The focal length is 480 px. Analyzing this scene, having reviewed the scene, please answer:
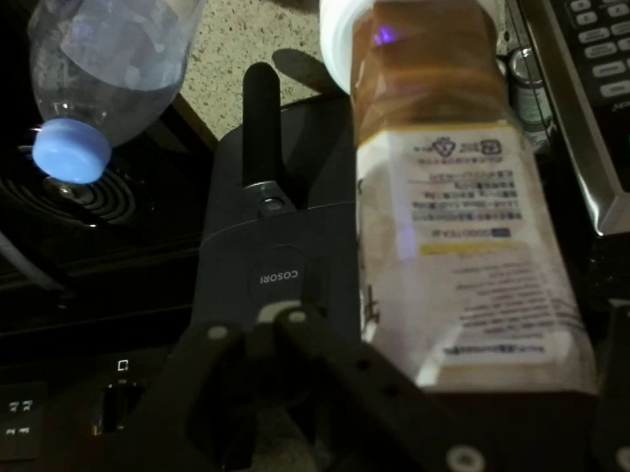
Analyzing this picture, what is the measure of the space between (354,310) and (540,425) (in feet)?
0.958

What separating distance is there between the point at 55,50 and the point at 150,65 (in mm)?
45

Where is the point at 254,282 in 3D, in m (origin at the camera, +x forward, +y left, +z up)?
(0.425, 0.052, -0.041)

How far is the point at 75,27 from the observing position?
26.1 centimetres

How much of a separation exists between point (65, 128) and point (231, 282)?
0.228 metres

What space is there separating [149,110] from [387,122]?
0.571ft

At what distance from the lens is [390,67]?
0.170 metres

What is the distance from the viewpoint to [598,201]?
0.782 ft

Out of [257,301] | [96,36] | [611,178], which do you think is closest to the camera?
[611,178]

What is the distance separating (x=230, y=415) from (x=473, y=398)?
58mm

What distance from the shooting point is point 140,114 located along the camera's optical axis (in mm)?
275

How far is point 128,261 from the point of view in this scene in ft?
2.305

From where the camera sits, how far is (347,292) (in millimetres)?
385

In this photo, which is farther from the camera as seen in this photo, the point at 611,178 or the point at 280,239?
the point at 280,239

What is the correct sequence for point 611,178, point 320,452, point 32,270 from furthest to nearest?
point 32,270 → point 611,178 → point 320,452

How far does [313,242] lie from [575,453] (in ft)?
1.137

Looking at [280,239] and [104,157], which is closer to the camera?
[104,157]

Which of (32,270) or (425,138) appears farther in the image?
(32,270)

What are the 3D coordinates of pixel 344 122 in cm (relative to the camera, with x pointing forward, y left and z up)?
(48.5, -3.1, 11.4)

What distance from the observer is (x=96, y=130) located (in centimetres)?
24.5

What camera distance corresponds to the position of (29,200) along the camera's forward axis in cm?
61.2

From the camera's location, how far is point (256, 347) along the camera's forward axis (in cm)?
11.1

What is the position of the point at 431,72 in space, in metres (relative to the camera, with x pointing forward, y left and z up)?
(0.165, -0.041, 0.057)
